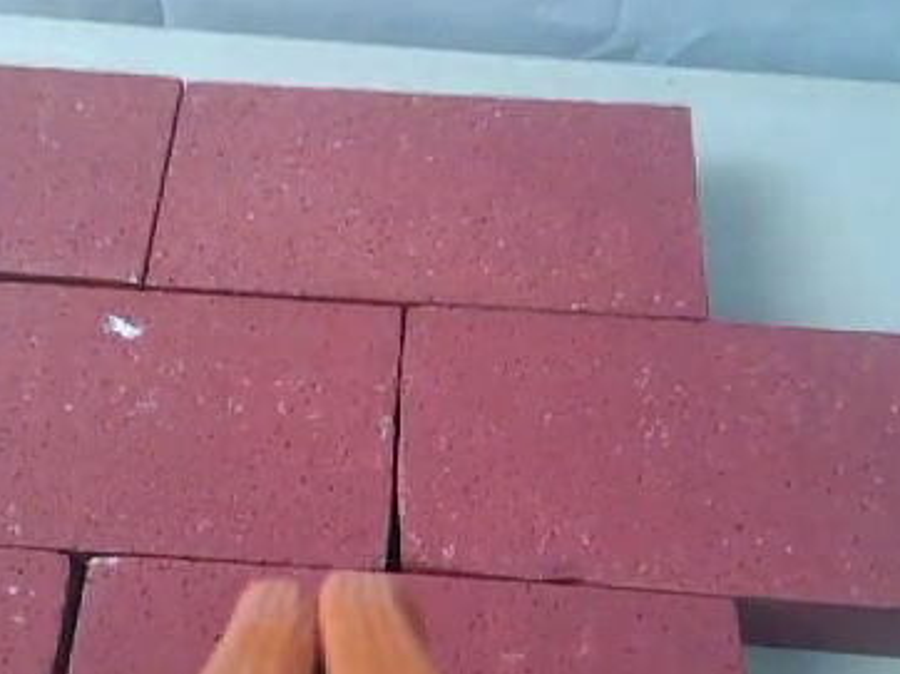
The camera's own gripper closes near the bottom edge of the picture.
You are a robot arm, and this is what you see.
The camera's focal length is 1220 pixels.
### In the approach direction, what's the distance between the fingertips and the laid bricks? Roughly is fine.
Approx. 35 centimetres

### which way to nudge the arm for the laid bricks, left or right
Left

